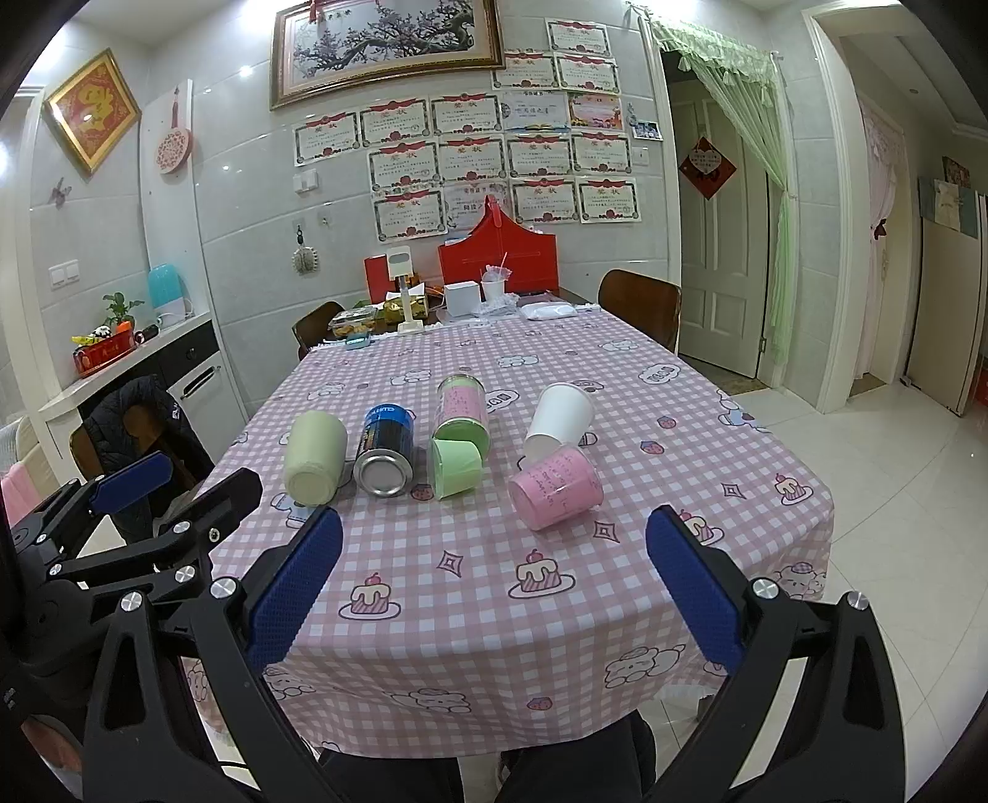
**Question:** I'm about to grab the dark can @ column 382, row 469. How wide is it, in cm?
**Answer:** roughly 5.9 cm

